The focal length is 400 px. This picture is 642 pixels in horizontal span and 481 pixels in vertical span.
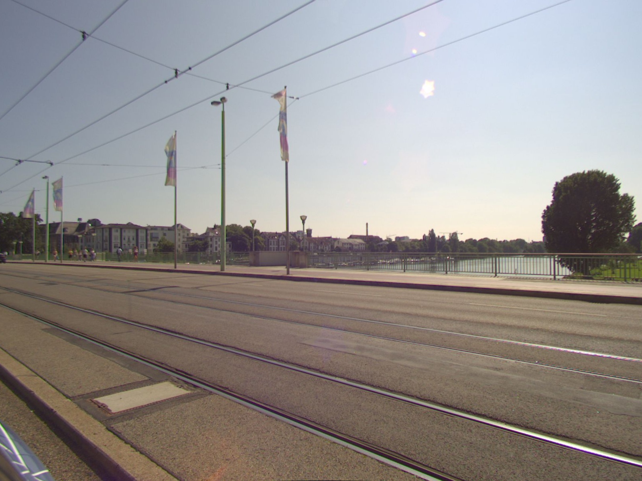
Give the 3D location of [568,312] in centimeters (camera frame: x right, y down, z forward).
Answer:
(582, 165, 935)

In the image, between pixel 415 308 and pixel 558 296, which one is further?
pixel 558 296

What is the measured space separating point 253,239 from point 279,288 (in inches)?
583

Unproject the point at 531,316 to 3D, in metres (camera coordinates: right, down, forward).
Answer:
(4.61, 1.62, 8.73)

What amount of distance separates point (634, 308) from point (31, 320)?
14053 mm

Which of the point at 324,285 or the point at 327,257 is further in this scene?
the point at 327,257

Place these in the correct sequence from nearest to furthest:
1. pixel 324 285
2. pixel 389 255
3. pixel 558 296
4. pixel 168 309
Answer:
pixel 168 309 → pixel 558 296 → pixel 324 285 → pixel 389 255

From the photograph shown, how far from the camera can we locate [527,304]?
10786mm

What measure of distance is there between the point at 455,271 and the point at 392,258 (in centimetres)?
373

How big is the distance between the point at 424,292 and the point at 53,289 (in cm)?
1378

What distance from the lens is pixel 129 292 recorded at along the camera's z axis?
1360cm

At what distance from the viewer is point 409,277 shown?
63.6 ft

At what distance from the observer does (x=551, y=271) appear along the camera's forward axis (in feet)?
56.1

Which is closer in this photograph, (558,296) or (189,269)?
(558,296)

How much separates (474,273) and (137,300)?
14.9 meters

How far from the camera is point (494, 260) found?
18828mm

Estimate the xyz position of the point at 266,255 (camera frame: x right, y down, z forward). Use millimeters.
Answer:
(-4089, 1103, 29977)

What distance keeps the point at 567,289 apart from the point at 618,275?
14.2ft

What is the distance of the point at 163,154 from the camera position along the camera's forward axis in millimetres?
28616

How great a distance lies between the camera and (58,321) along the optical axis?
312 inches

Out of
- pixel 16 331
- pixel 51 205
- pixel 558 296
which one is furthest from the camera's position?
pixel 51 205

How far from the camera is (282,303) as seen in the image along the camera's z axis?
33.3ft

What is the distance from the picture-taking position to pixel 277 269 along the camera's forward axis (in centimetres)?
2711
